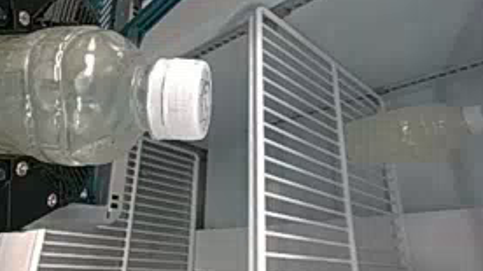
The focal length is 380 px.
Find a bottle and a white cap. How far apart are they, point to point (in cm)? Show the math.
Bottle: pixel (51, 95), depth ≈ 12.8 cm
White cap: pixel (181, 81), depth ≈ 13.6 cm
Offset in the image plane ≈ 4.3 cm
Depth offset = 13.6 - 12.8 = 0.8 cm
Straight-line distance = sqrt(offset in the image plane^2 + depth offset^2) = sqrt(4.3^2 + 0.8^2) = 4.4 cm
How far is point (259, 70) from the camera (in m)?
0.387
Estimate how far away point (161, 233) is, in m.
0.808
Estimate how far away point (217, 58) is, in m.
0.542
